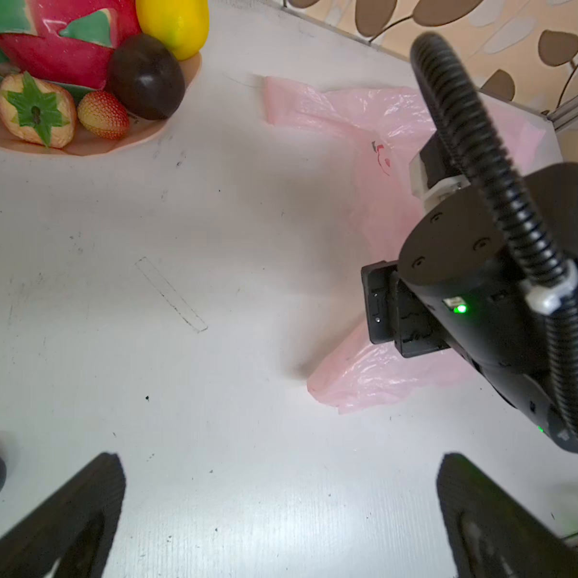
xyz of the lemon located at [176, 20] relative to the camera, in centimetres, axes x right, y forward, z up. [-9.0, 27.2, 21.2]
